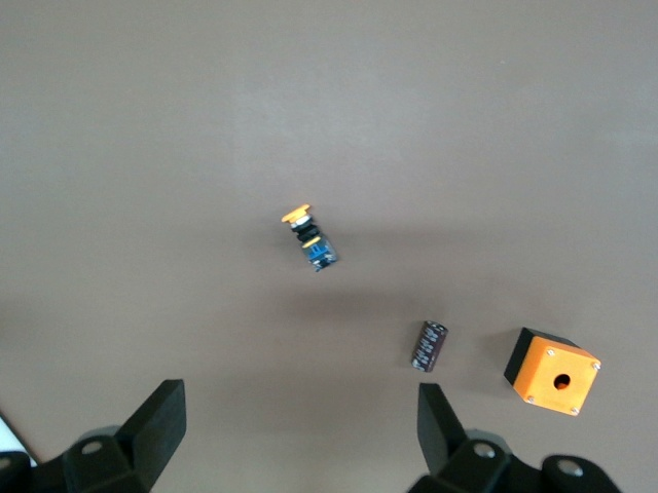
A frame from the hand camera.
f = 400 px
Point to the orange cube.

x=554, y=373

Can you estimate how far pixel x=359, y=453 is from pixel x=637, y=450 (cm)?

40.2

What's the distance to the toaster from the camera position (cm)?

Not in the image.

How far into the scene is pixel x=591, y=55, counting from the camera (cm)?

47.0

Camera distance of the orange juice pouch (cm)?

Can't see any orange juice pouch.

